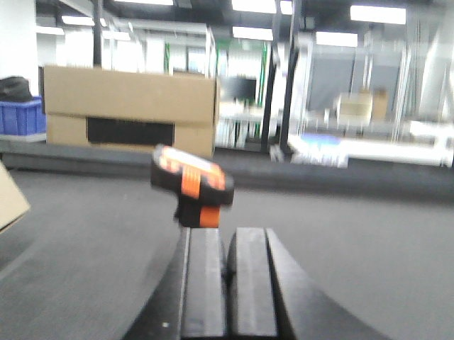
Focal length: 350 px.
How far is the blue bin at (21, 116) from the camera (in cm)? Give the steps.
Physical size: about 16.9 cm
Opposite edges: (20, 102), (24, 135)
Size in the image = sqrt((24 - 20)^2 + (135 - 102)^2) = 33 px
Depth = focal length * physical size / size in the image = 350 * 16.9 / 33 = 179.2 cm
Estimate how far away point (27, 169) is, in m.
1.041
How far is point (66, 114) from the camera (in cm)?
101.9
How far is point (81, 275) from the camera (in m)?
0.478
